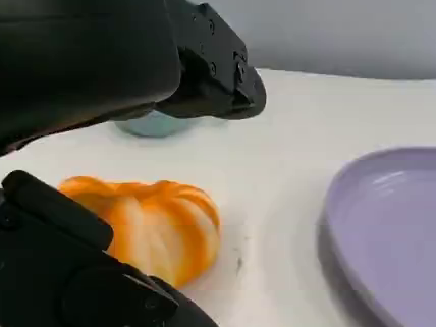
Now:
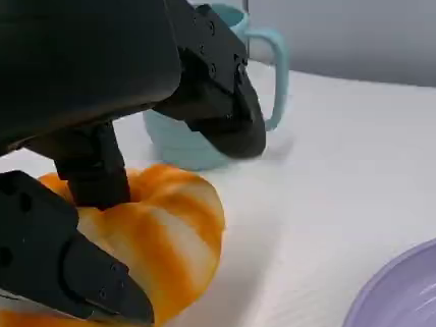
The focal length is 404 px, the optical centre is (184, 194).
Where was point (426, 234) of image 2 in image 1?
[348, 162]
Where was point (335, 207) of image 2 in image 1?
[282, 150]
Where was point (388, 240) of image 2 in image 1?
[326, 169]
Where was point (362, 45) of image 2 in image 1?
[264, 32]
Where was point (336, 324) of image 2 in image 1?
[312, 224]
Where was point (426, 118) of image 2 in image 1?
[321, 87]
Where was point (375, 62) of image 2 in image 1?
[274, 47]
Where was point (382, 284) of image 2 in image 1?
[340, 189]
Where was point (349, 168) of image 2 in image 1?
[282, 124]
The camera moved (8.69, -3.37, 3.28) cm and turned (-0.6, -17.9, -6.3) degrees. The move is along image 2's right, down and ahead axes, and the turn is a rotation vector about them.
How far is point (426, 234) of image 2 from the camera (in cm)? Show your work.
In image 1: (348, 162)
Lens distortion: small
Corrected for the turn = (348, 162) rotated by (0.6, 17.9, 6.3) degrees = (527, 181)
Parallax in x = 527 - 426 = 101 px
Pixels from centre = 527 - 184 = 343 px
Depth = (focal length × move right - pixels from centre × move ahead) / parallax = (404 × 8.69 - 343 × 3.28) / 101 = (3510.76 - 1125.04) / 101 = 2385.72 / 101 = 23.6 cm
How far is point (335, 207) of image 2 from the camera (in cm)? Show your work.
In image 1: (282, 150)
Lens distortion: small
Corrected for the turn = (282, 150) rotated by (0.6, 17.9, 6.3) degrees = (437, 159)
Parallax in x = 437 - 335 = 102 px
Pixels from centre = 437 - 184 = 253 px
Depth = (focal length × move right - pixels from centre × move ahead) / parallax = (404 × 8.69 - 253 × 3.28) / 102 = (3510.76 - 829.84) / 102 = 2680.92 / 102 = 26.3 cm
